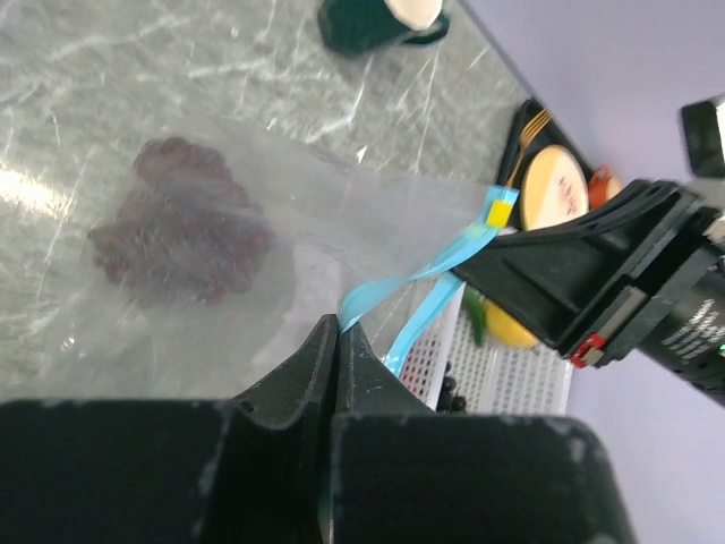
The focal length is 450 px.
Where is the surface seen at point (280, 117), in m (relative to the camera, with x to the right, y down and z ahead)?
(-0.081, -0.159, 0.445)

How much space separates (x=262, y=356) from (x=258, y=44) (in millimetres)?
300

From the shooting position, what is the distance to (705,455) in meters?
0.68

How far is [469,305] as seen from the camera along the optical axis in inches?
23.84

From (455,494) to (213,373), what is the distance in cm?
34.9

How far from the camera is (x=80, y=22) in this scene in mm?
340

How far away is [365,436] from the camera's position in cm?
3.2

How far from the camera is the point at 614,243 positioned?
222 mm

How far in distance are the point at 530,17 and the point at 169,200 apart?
0.55m

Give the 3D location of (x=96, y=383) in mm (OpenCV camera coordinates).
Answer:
(-209, 86, 348)

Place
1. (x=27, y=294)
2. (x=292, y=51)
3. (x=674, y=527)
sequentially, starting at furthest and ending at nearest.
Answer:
(x=674, y=527) > (x=292, y=51) > (x=27, y=294)

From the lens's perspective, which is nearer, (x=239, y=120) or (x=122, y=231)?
(x=122, y=231)

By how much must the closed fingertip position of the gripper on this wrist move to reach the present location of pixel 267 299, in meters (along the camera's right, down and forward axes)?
(-0.069, 0.002, 0.210)

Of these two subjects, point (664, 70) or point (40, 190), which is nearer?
point (40, 190)

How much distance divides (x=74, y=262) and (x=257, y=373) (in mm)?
165

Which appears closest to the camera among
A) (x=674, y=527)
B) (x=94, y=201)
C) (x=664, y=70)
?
(x=94, y=201)

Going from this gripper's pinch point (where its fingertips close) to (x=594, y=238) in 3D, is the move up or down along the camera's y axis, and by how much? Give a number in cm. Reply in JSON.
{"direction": "up", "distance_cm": 3.6}

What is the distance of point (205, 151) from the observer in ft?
1.28

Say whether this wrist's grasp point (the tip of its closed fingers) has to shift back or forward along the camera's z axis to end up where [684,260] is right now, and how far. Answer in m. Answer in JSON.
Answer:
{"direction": "forward", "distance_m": 0.055}

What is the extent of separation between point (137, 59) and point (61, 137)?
0.09 m

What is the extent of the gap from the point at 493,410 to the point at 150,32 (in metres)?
0.60

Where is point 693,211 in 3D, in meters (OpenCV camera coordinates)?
(0.157, -0.030, 0.206)

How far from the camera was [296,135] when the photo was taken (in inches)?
17.97

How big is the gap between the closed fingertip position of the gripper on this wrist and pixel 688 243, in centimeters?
17.8

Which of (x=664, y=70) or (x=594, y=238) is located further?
(x=664, y=70)

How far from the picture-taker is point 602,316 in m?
0.22

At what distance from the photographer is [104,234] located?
0.35 metres
